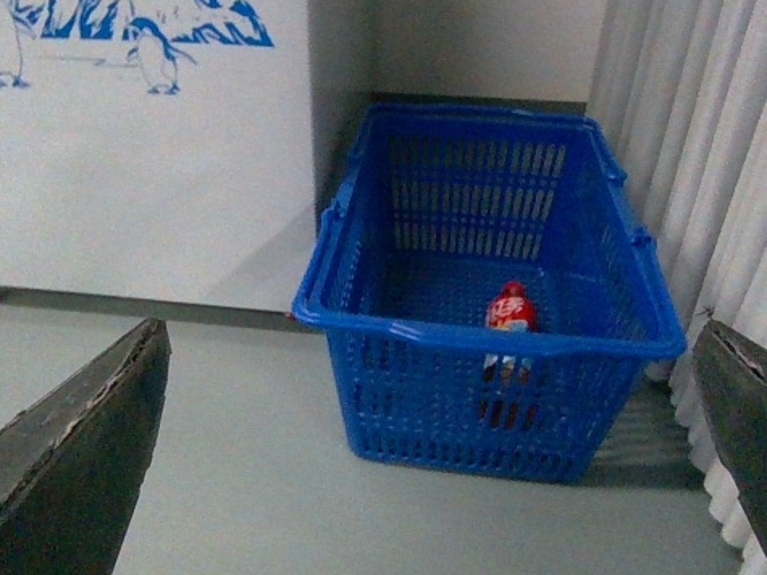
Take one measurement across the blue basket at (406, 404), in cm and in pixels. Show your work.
Physical span ≈ 33.0 cm
Edges: (306, 268), (675, 312)
Span in pixels = √((675 − 306)² + (312 − 268)²) = 372 px
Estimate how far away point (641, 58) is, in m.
0.834
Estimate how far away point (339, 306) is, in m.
0.671
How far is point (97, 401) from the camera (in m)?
0.080
